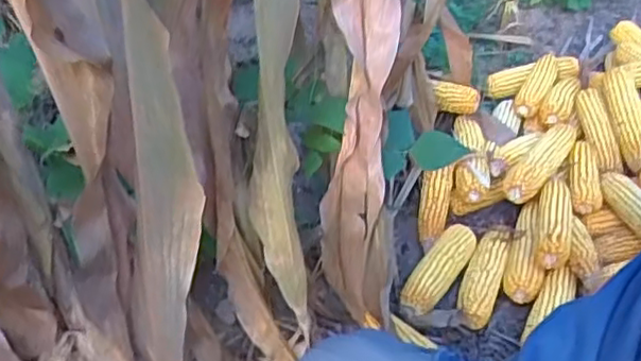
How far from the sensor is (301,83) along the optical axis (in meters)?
0.963

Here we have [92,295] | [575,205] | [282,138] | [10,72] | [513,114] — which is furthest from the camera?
[513,114]

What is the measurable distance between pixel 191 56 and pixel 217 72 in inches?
1.72

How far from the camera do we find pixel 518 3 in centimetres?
177.1

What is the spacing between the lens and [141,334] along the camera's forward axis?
2.135 ft

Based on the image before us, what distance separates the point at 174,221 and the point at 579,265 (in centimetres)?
72.9

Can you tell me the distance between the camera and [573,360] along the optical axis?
367 mm

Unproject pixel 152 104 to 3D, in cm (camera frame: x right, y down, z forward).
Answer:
(-11.7, -5.3, 48.8)

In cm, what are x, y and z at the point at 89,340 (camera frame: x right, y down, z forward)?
(-20.0, 13.8, 61.8)

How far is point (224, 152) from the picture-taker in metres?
0.725

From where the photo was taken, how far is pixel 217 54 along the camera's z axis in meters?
0.675

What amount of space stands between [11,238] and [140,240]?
0.103 m

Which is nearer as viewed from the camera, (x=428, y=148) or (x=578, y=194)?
(x=428, y=148)

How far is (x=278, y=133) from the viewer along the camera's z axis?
71.3cm

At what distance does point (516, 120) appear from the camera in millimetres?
1390

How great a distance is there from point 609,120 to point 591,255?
0.317m

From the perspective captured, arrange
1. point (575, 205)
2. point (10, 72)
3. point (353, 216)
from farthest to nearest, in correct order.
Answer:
point (575, 205)
point (353, 216)
point (10, 72)

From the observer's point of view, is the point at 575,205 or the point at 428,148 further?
the point at 575,205

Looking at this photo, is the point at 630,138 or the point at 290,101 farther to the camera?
the point at 630,138

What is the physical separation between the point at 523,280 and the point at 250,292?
19.39 inches

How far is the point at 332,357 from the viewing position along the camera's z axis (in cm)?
48.1

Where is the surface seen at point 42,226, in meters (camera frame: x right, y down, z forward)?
(-0.213, 0.035, 0.543)

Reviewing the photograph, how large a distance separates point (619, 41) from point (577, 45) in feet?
0.725
